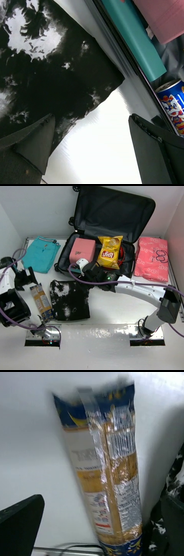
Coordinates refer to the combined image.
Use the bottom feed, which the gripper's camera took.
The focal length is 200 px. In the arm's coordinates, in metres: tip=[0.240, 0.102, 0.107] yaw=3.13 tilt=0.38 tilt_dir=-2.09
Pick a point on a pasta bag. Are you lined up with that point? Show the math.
Pasta bag: at (108, 479)
Spot straight below the gripper: (90, 450)
Gap right in the picture ≈ 0.018 m
Gap up in the picture ≈ -0.039 m
Picture right, in the arm's axes = (cos(yaw), sin(yaw)) = (cos(3.13), sin(3.13)) = (-1.000, 0.012)
Picture up, in the arm's axes = (-sin(yaw), cos(yaw)) = (-0.012, -1.000)
Move = gap right · picture right + gap up · picture up = 0.018 · (-1.000, 0.012) + (-0.039) · (-0.012, -1.000) = (-0.018, 0.039) m
Goal = tip + move = (0.240, 0.102) + (-0.018, 0.039) = (0.222, 0.141) m
Length of the move = √((-0.018)² + 0.039²) = 0.043 m
Lined up (within 0.02 m)? 0.043 ≥ 0.02, so no
